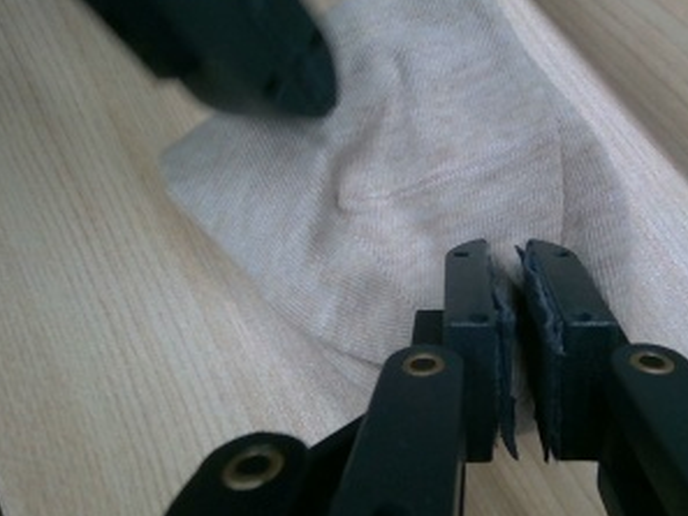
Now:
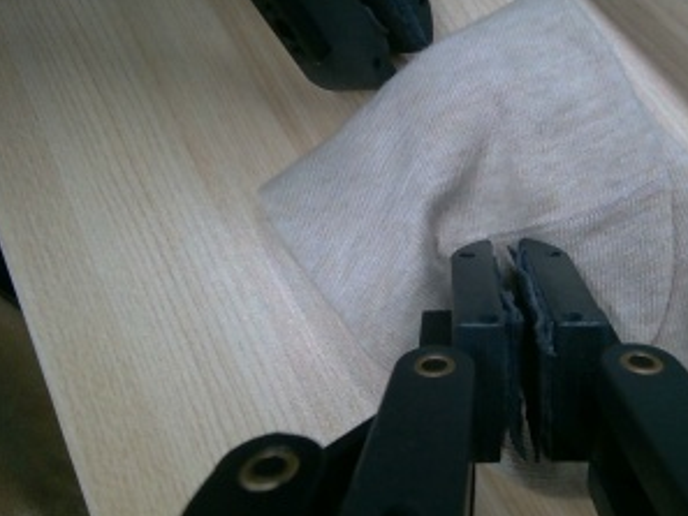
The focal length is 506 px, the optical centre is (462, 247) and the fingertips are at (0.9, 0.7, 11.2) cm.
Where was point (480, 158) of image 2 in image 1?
[383, 117]
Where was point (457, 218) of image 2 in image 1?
[360, 175]
